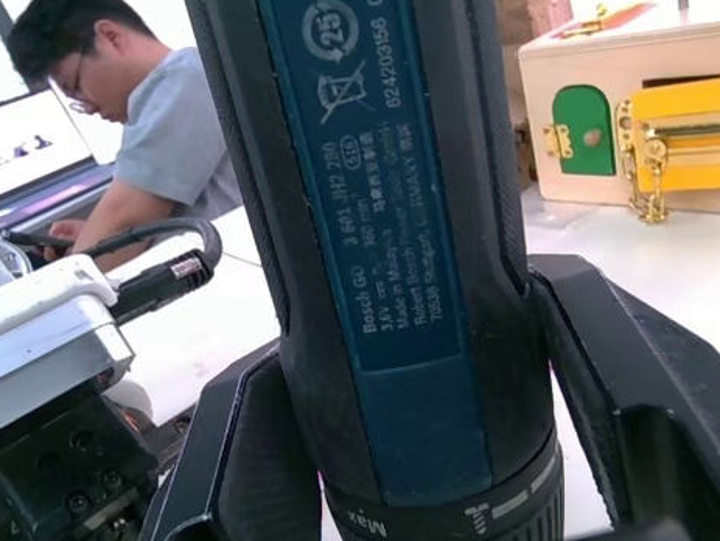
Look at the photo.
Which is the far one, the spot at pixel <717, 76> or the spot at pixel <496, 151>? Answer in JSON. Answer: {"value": "spot at pixel <717, 76>"}
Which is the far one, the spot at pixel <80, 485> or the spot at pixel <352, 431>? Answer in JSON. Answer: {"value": "spot at pixel <80, 485>"}
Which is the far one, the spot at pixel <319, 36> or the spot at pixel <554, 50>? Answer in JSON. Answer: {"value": "spot at pixel <554, 50>"}
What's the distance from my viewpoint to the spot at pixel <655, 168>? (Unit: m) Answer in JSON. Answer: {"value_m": 0.399}
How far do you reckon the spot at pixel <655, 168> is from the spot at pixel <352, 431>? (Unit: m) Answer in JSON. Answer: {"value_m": 0.388}
